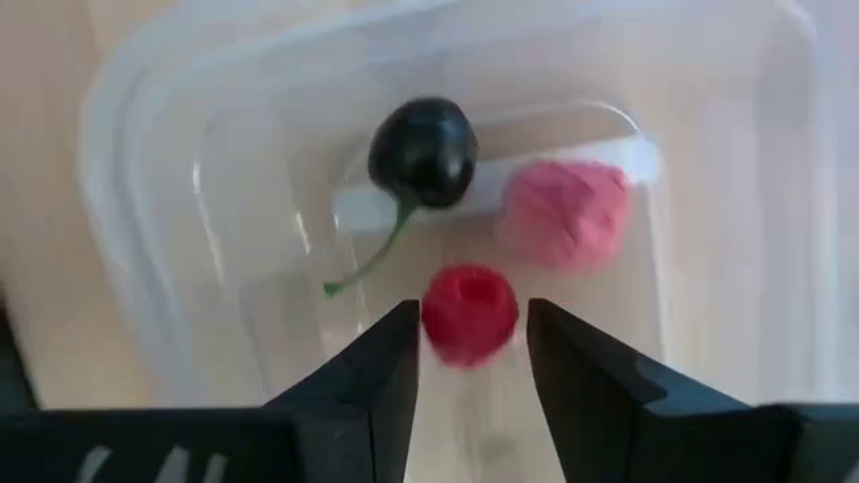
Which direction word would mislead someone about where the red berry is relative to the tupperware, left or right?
Left

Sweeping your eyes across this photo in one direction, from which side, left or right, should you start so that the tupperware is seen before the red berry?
Left

